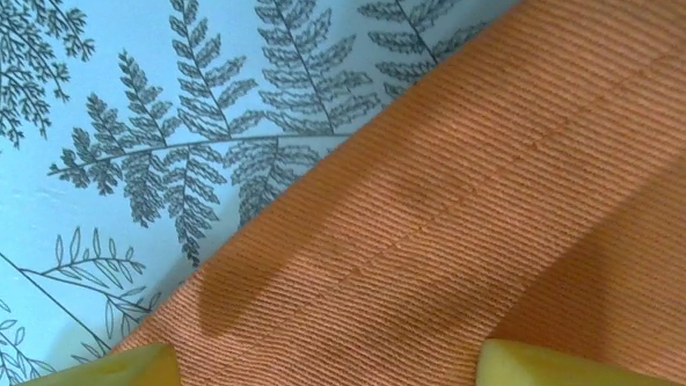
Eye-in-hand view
Q: If the jaws kept going straight ahead, would they pass within 0.03 meters of the orange fabric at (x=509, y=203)? (Y/N)
A: N
